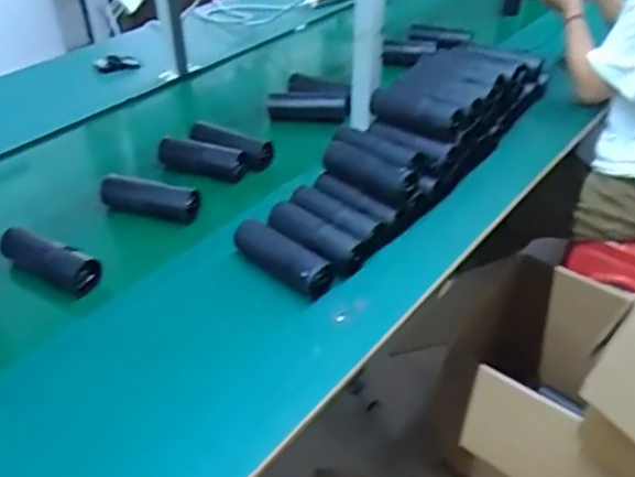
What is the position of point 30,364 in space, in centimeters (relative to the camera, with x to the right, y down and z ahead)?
(-38.7, 16.9, 83.9)

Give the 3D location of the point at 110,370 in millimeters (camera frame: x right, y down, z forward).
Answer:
(-294, 188, 887)

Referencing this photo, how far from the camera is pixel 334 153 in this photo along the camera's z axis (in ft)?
3.426

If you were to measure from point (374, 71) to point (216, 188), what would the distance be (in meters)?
0.380

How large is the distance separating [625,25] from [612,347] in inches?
29.14

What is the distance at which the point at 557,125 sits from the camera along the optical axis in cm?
138.2

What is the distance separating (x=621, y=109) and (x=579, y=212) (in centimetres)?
25.6

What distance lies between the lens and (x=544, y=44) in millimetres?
1669

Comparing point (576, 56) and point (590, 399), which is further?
point (576, 56)

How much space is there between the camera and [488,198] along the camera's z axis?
110.4 centimetres

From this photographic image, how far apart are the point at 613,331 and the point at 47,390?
80.7cm

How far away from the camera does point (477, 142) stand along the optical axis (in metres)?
1.151

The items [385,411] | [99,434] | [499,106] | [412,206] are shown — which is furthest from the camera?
[385,411]

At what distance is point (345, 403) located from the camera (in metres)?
1.636

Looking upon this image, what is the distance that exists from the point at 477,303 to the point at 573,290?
22.6 centimetres

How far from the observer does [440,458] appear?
146.4 cm

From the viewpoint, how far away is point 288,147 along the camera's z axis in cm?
132.5

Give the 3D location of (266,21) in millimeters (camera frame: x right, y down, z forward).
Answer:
(-149, -640, 1839)

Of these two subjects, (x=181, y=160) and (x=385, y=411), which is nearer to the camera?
(x=181, y=160)

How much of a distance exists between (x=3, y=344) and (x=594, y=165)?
127.1 centimetres

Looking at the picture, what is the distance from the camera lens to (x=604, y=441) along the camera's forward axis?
1.025 metres

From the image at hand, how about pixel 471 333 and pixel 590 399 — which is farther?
pixel 471 333

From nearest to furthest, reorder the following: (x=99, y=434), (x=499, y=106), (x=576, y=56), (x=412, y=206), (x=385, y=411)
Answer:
1. (x=99, y=434)
2. (x=412, y=206)
3. (x=499, y=106)
4. (x=576, y=56)
5. (x=385, y=411)
